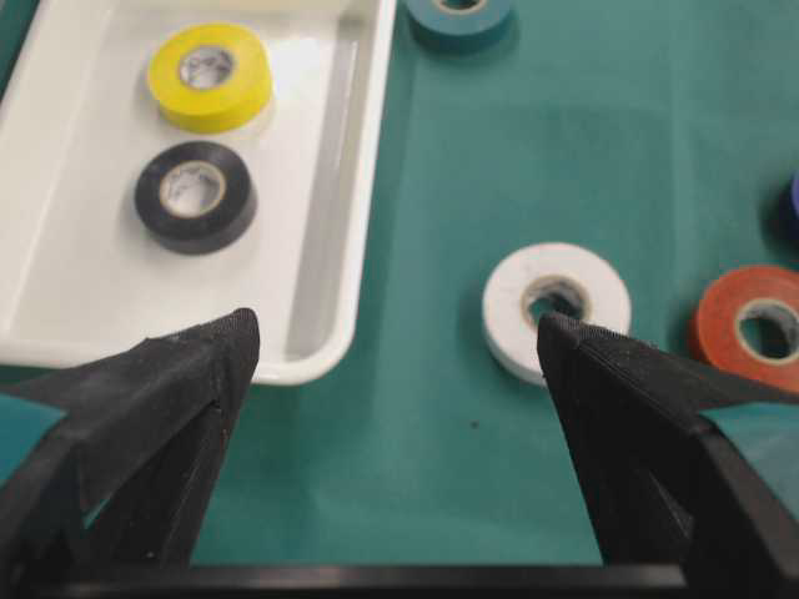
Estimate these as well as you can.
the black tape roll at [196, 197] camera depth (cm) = 47.2
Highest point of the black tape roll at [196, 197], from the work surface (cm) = 2.4
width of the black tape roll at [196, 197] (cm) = 6.6
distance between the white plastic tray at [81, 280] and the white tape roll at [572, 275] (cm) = 28.1
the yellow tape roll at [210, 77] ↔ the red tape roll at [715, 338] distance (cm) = 34.6
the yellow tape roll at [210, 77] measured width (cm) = 7.3
